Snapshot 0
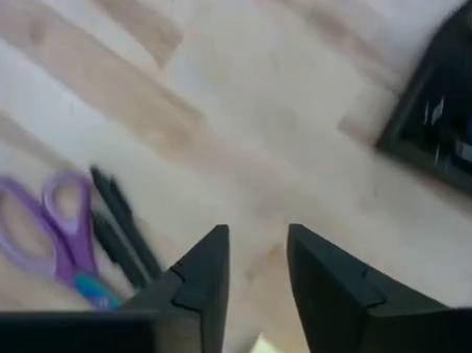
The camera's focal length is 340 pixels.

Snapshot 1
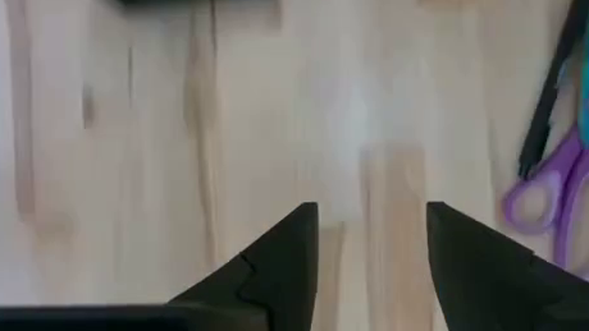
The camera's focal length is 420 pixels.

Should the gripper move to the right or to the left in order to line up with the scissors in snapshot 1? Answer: right
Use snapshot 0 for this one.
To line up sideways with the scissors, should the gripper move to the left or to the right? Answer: left
